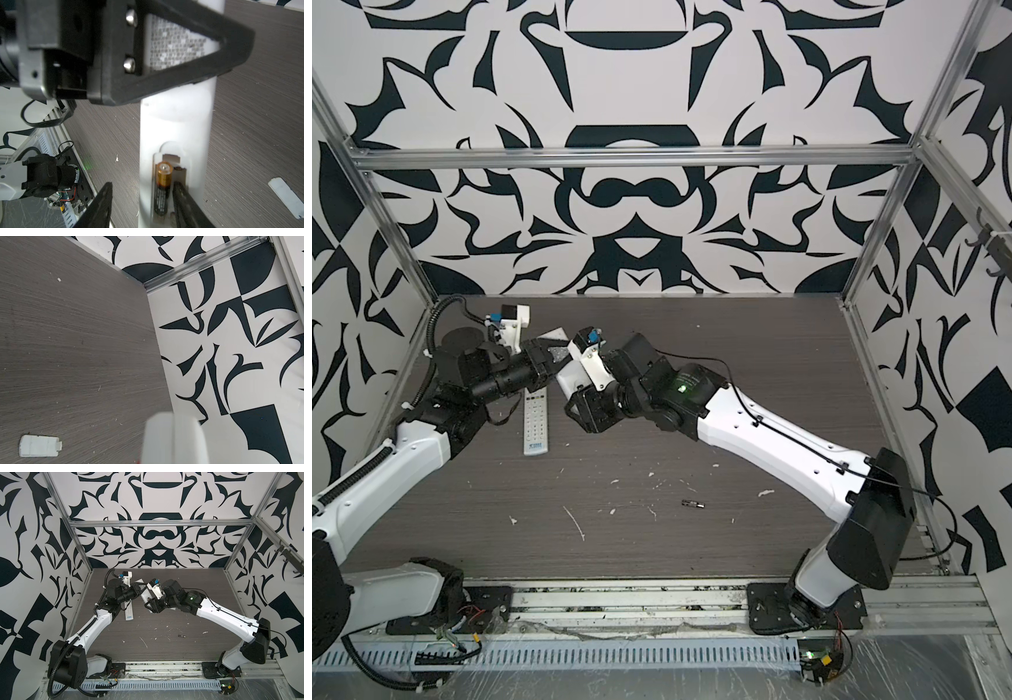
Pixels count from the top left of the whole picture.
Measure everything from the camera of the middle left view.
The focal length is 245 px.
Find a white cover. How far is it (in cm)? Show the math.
Location: (39, 445)
Endpoints: (19, 445), (62, 445)
Span in pixels = 62 - 19 = 43 px
Real span ≈ 5.9 cm
Depth = focal length * real span / span in pixels = 245 * 5.9 / 43 = 33.6 cm
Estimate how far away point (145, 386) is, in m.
0.66
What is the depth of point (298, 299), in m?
0.70
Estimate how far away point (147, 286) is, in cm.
89.2
